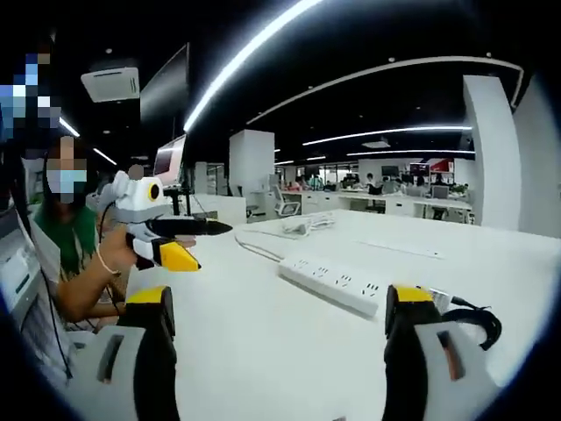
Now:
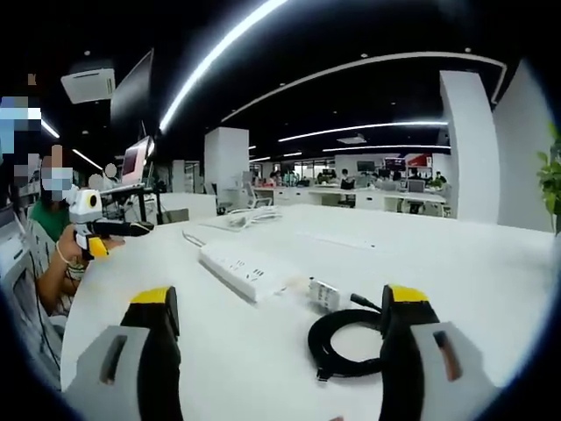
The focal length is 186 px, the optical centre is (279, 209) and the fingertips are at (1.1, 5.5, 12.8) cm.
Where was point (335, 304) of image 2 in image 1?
[445, 307]
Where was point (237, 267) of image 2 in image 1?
[346, 282]
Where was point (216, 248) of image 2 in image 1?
[304, 262]
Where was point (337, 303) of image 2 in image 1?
[447, 306]
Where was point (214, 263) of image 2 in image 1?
[310, 279]
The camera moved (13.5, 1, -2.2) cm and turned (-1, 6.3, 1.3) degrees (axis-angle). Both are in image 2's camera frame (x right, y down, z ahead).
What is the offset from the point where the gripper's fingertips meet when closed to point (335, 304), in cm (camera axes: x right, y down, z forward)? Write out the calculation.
Same point in image 1: (445, 307)
Lens distortion: too large to triangulate
Depth by eye: about 18.6 cm
Right of the camera: about 6.3 cm
Down from the camera: about 11.0 cm
Offset = (right, down, depth) - fingertips = (6.3, 11.0, 18.6) - (1.1, 5.5, 12.8) = (5.2, 5.5, 5.8) cm
If I closed now, would that point be between the fingertips? no
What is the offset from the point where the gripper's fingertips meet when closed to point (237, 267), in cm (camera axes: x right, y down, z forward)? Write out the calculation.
Same point in image 1: (346, 282)
Lens distortion: too large to triangulate
Depth by eye: about 27.3 cm
Right of the camera: about -6.5 cm
Down from the camera: about 9.0 cm
Offset = (right, down, depth) - fingertips = (-6.5, 9.0, 27.3) - (1.1, 5.5, 12.8) = (-7.6, 3.5, 14.5) cm
If I closed now, would that point be between the fingertips? no
